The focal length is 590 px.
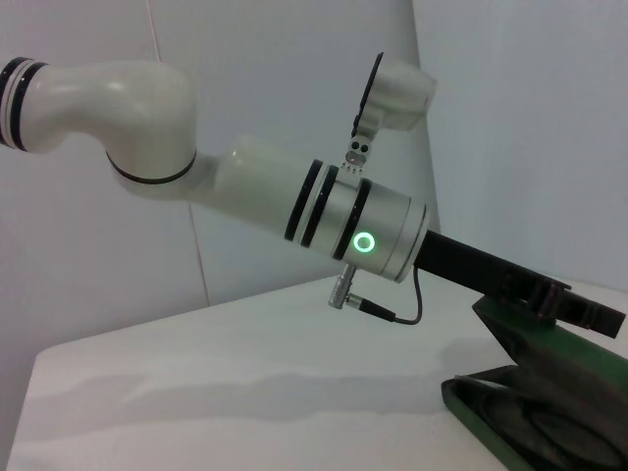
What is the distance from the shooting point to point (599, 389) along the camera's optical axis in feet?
1.172

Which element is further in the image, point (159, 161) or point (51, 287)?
point (51, 287)

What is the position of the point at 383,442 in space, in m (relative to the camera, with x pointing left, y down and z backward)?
(-0.045, 0.147, -0.429)

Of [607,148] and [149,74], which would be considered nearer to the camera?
[149,74]

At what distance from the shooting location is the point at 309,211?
1.249 feet

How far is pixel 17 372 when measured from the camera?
0.743 meters

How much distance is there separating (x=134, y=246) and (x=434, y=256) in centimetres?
49.6

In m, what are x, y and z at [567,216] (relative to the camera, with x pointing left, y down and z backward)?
(-0.284, -0.024, -0.688)

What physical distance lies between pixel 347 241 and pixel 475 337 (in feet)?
0.893

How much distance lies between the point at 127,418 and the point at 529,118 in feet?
1.786

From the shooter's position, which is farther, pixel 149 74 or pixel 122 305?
pixel 122 305

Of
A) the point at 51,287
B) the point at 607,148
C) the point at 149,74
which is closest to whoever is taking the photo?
the point at 149,74

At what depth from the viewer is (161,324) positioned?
2.527 feet

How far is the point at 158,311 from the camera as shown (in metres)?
0.806

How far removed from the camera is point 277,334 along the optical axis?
0.678 metres

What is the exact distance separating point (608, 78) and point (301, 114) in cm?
39.9

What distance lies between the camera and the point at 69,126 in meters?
0.355

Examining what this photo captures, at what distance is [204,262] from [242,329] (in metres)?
0.153

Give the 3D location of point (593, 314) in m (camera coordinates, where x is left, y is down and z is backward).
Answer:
(-0.177, 0.050, -0.389)

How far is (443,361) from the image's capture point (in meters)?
0.550

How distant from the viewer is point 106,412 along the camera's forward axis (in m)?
0.533

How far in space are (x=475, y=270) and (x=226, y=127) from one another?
19.42 inches

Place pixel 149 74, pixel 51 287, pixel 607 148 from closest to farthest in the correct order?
pixel 149 74 → pixel 607 148 → pixel 51 287
